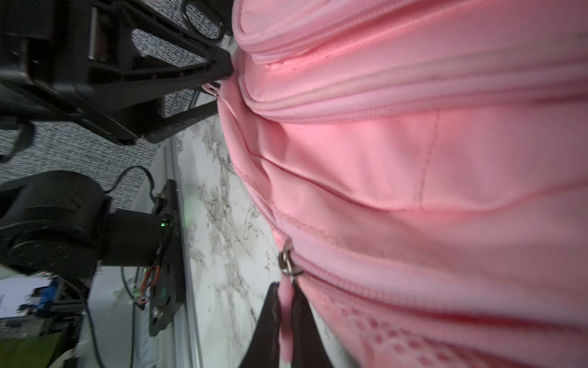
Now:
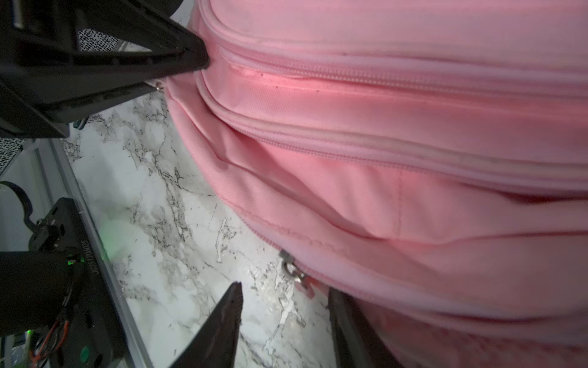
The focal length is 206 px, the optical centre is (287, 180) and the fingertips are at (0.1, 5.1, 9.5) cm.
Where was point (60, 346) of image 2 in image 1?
[154, 283]
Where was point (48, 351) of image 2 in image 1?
[149, 285]
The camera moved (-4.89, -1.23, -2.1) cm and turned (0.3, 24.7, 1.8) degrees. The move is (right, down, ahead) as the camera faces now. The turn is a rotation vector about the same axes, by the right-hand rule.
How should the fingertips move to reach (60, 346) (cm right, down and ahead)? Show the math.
In image 1: (154, 283)
Lens distortion: small
Corrected for the turn = (154, 283) rotated by (-0.3, -24.7, -1.8) degrees = (-31, 351)
Disparity in x = -31 − 60 = -91 px
Pixels from centre = -31 − 287 = -318 px
Depth = (focal length × move right − pixels from centre × move ahead) / disparity = (206 × (-4.89) − (-318) × (-2.1)) / (-91) = (-1007.34 − 667.8) / (-91) = -1675.14 / (-91) = 18.4 cm
Right of the camera ≈ -20.3 cm
Down from the camera ≈ 13.9 cm
From the fingertips = (right, down, depth) − fingertips = (-20.3, 13.9, 18.4) − (0.1, 5.1, 9.5) = (-20.4, 8.8, 8.9) cm
Would the fingertips close on that exact spot? no
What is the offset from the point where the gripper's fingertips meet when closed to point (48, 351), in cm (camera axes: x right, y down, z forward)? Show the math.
In image 1: (149, 285)
Lens distortion: small
Corrected for the turn = (149, 285) rotated by (-0.3, -24.7, -1.8) degrees = (-44, 357)
Disparity in x = -44 − 48 = -92 px
Pixels from centre = -44 − 287 = -331 px
Depth = (focal length × move right − pixels from centre × move ahead) / disparity = (206 × (-4.89) − (-331) × (-2.1)) / (-92) = (-1007.34 − 695.1) / (-92) = -1702.44 / (-92) = 18.5 cm
Right of the camera ≈ -21.5 cm
Down from the camera ≈ 14.4 cm
From the fingertips = (right, down, depth) − fingertips = (-21.5, 14.4, 18.5) − (0.1, 5.1, 9.5) = (-21.6, 9.3, 9.0) cm
Would the fingertips close on that exact spot? no
